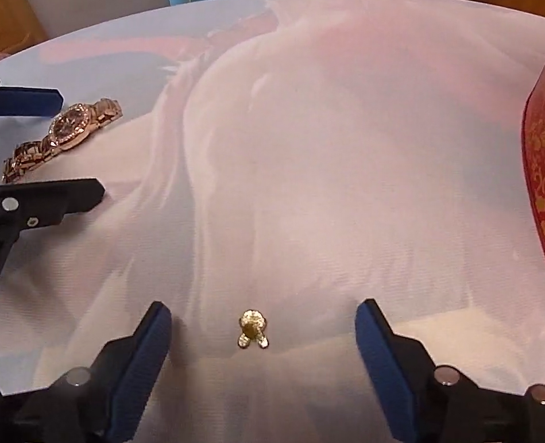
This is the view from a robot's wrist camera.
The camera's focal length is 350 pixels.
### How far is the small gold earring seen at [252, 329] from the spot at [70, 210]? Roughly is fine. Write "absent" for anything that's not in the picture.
4 inches

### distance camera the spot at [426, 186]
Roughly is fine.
6 inches

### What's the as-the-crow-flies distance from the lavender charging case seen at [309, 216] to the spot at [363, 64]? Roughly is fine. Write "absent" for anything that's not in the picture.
absent

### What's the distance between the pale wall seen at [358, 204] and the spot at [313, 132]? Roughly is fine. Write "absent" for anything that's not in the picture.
absent

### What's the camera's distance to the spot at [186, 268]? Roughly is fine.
5 inches

